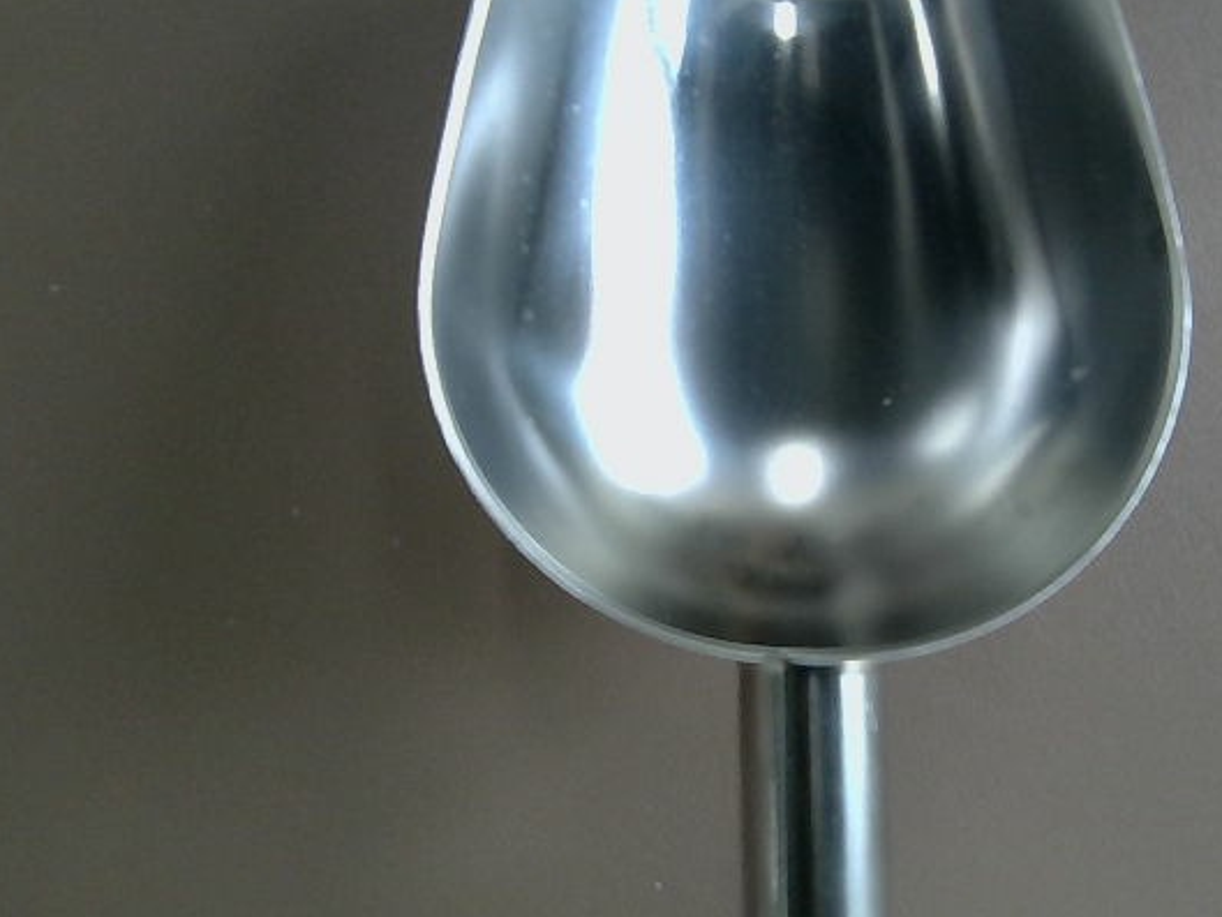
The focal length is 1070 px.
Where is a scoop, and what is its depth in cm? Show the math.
Position in the image: (809, 310)
Edge pixels: (446, 438), (1165, 438)
Apparent size = 1165 − 446 = 719 px
Real size ≈ 9.5 cm
Depth = focal length × real size ÷ apparent size = 1070 × 9.5 ÷ 719 = 14.1 cm
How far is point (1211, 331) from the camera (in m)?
0.20
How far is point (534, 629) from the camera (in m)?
0.20
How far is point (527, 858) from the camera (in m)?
0.20
